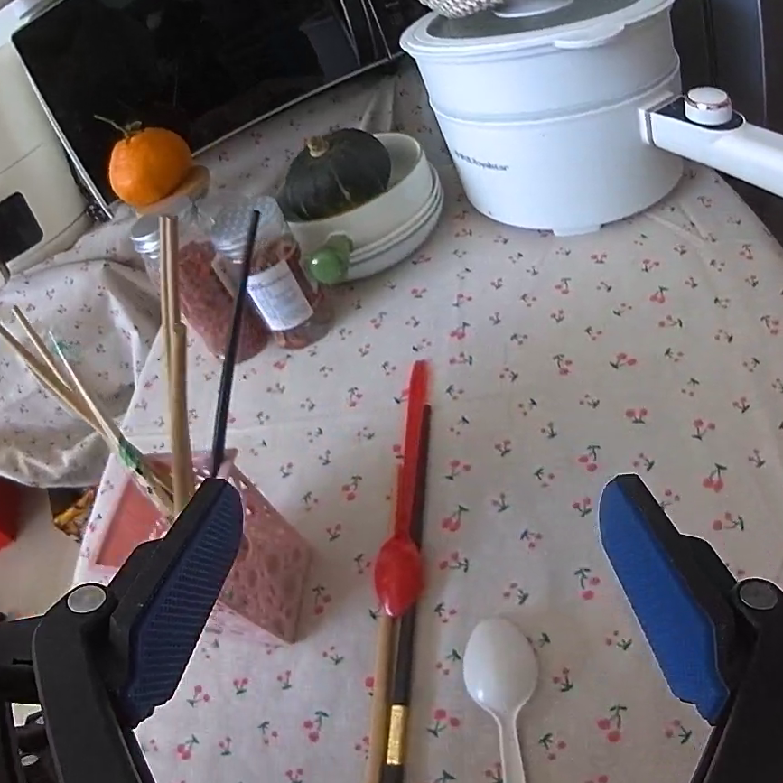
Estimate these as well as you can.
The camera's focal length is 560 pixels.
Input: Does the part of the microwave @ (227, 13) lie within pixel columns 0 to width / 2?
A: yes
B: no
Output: A
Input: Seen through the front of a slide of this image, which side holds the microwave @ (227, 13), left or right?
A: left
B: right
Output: A
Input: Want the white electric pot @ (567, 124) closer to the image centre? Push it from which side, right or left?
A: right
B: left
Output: A
